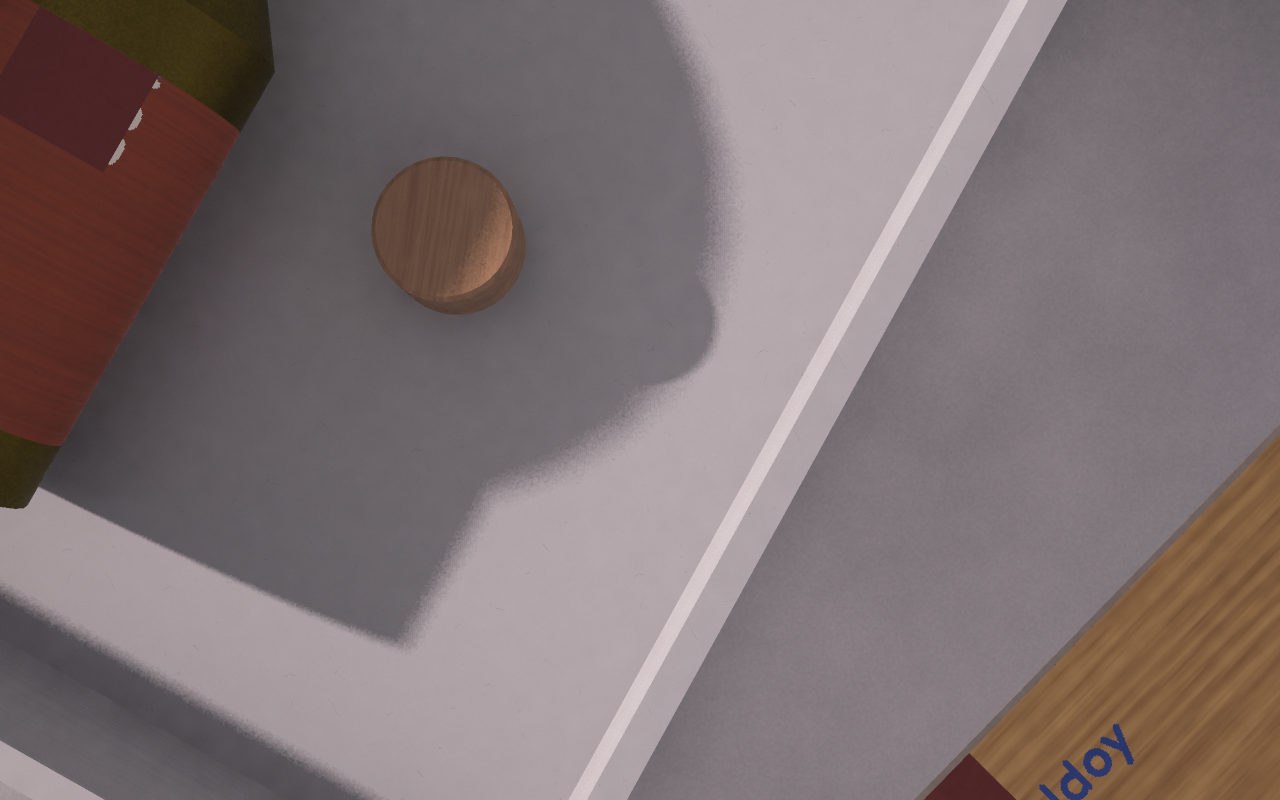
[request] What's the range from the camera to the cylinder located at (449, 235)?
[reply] 0.40 metres.
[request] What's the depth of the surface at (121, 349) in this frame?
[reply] 0.43 metres.
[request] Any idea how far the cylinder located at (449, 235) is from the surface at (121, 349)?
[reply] 0.09 metres.
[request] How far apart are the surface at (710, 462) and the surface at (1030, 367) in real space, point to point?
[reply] 0.08 metres.
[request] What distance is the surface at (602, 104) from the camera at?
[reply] 0.43 metres.
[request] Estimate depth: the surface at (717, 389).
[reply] 0.43 metres.
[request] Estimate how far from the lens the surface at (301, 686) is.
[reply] 0.42 metres.
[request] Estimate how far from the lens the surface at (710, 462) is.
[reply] 0.42 metres.
